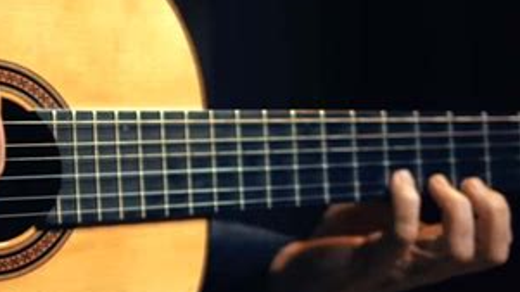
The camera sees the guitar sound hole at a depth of 96.6 centimetres.
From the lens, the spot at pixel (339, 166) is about 113.2 centimetres away.
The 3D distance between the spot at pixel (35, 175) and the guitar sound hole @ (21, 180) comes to 0.9 centimetres.
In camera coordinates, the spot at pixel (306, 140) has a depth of 111.5 centimetres.
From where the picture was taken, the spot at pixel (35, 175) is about 97.0 centimetres away.
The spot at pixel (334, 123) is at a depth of 112.9 centimetres.
